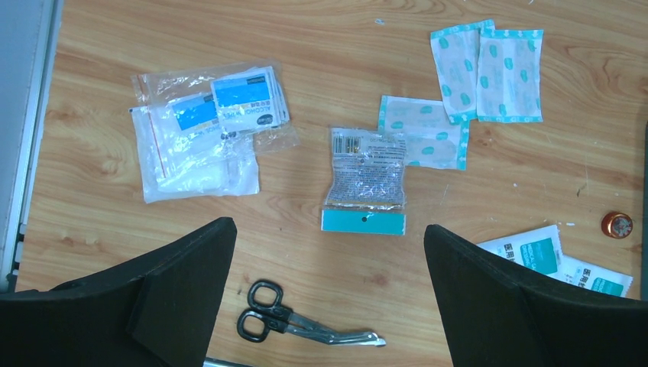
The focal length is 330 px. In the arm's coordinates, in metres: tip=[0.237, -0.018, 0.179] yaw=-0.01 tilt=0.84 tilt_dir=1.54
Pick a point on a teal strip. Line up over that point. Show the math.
Teal strip: at (341, 221)
Going straight down, the gripper lands at: (325, 201)
Gap right in the image ≈ 0.015 m
Gap up in the image ≈ -0.019 m
Image right, in the arm's axes = (cos(yaw), sin(yaw)) = (cos(-0.01), sin(-0.01)) = (1.000, -0.010)
Image up, in the arm's axes = (-sin(yaw), cos(yaw)) = (0.010, 1.000)
Move = gap right * image right + gap up * image up = 0.015 * (1.000, -0.010) + (-0.019) * (0.010, 1.000) = (0.015, -0.019) m
Goal = tip + move = (0.237, -0.018) + (0.015, -0.019) = (0.252, -0.037) m
Length of the move = sqrt(0.015^2 + (-0.019)^2) = 0.024 m
Lined up before the move (within 0.02 m)? 0.024 >= 0.02, so no
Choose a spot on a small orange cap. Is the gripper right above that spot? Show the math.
Small orange cap: at (617, 222)
Going straight down, the gripper lands at: (325, 201)
Gap right in the image ≈ 0.286 m
Gap up in the image ≈ -0.015 m
Image right, in the arm's axes = (cos(yaw), sin(yaw)) = (cos(-0.01), sin(-0.01)) = (1.000, -0.010)
Image up, in the arm's axes = (-sin(yaw), cos(yaw)) = (0.010, 1.000)
Move = gap right * image right + gap up * image up = 0.286 * (1.000, -0.010) + (-0.015) * (0.010, 1.000) = (0.286, -0.018) m
Goal = tip + move = (0.237, -0.018) + (0.286, -0.018) = (0.523, -0.036) m
Length of the move = sqrt(0.286^2 + (-0.018)^2) = 0.287 m
Lined up (within 0.02 m)? 0.287 >= 0.02, so no
